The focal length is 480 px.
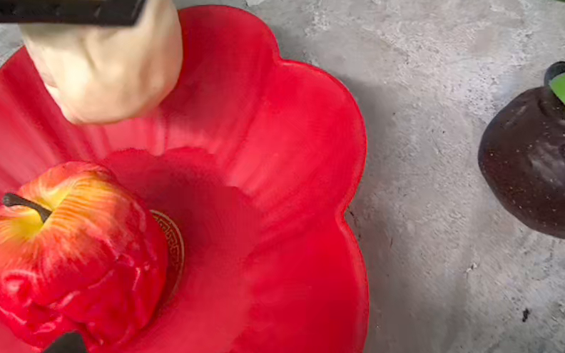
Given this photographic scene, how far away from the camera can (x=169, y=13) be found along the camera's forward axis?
0.207m

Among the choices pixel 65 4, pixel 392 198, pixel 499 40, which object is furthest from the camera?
pixel 499 40

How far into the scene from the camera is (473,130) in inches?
9.97

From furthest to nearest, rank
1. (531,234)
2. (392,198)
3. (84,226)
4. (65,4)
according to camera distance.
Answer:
1. (392,198)
2. (531,234)
3. (84,226)
4. (65,4)

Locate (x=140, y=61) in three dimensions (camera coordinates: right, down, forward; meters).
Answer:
(-0.059, -0.046, 0.203)

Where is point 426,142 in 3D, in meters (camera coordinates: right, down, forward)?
(0.079, -0.018, 0.255)

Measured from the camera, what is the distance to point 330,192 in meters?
0.209

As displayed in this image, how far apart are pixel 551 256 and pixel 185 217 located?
177mm

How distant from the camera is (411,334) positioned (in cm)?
21.5

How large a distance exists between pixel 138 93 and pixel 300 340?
0.114 metres

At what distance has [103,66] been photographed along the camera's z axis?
0.199m

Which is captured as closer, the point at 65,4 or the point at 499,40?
the point at 65,4

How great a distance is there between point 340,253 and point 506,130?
86 mm

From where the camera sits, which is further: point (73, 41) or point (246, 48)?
point (246, 48)

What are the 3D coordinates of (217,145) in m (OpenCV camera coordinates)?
(-0.035, -0.018, 0.275)

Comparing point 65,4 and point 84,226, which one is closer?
point 65,4

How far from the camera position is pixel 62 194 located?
0.201 meters

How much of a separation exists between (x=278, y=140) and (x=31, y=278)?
0.385 ft

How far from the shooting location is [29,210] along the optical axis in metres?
0.201

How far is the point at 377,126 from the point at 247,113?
0.072m

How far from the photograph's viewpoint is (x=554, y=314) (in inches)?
8.10

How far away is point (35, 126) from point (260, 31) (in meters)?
0.139

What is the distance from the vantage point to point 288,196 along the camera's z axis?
0.240m
